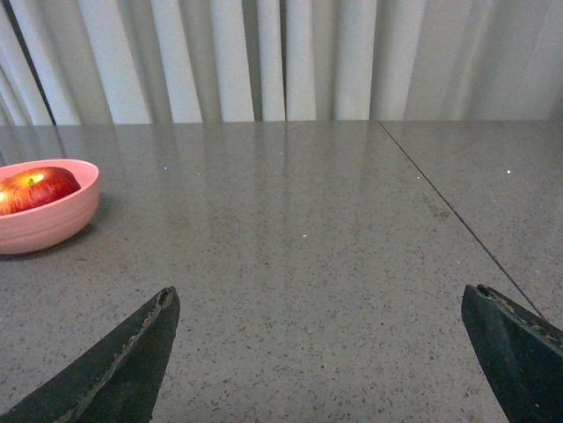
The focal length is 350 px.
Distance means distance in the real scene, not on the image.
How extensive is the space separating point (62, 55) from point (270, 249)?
2.106 ft

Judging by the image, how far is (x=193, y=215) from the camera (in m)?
0.396

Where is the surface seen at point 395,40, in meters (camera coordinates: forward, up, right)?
(0.648, 0.325, 0.211)

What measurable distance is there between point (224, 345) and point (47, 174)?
0.256 meters

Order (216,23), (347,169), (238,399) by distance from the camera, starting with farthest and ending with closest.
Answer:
(216,23) > (347,169) > (238,399)

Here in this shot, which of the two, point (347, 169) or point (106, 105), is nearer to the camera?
point (347, 169)

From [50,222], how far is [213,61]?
19.37 inches

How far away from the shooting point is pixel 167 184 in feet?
1.536

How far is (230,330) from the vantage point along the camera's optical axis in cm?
25.2

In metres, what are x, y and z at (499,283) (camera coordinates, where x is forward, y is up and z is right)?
(0.288, -0.056, 0.180)

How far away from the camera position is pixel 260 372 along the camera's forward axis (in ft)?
0.732

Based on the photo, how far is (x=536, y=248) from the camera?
1.080 ft

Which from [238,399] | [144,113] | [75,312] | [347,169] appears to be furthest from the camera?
[144,113]

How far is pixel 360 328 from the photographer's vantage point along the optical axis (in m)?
0.251

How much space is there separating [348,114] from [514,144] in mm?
299

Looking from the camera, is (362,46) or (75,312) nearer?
(75,312)

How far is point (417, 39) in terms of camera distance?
2.109ft

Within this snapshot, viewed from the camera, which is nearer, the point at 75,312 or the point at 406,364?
the point at 406,364

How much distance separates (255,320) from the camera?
260mm

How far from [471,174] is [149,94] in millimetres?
620

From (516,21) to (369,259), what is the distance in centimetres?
62.0

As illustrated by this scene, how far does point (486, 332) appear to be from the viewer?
3.48 inches

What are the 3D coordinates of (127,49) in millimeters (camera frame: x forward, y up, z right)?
(656, 313, -293)
